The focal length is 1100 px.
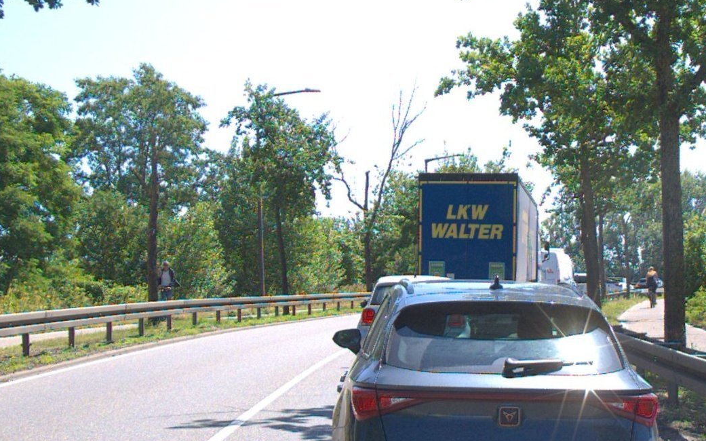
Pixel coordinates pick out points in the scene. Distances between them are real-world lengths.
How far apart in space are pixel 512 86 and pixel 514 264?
16.4ft

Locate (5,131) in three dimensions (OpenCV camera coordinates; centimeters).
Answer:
(-1286, -312, 4143)

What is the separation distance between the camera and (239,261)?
55422 millimetres

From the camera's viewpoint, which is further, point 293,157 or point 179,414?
point 293,157

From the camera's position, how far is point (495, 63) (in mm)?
28157

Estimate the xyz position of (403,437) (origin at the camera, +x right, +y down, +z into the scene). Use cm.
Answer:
(23, 94, 495)

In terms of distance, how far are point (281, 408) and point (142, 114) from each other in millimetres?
53330

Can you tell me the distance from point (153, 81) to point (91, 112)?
15.8 ft

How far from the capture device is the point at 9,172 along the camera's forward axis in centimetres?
4174

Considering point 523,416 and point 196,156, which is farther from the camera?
point 196,156

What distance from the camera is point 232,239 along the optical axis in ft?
172

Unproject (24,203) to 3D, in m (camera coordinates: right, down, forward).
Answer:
(-11.99, -0.58, 40.77)

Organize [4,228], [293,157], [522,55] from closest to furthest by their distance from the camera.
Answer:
[522,55]
[293,157]
[4,228]

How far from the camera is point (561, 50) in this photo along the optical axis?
26.1m

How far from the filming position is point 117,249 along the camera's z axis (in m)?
53.0

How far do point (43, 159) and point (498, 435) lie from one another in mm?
41196

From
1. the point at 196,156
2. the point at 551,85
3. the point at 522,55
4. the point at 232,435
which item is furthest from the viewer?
the point at 196,156

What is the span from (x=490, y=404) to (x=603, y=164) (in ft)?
73.6

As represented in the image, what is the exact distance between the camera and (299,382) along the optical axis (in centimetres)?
1509

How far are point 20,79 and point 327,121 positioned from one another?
46.6 ft

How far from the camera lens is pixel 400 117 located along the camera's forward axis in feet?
167

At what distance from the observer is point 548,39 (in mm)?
25338

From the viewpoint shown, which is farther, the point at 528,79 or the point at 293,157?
the point at 293,157
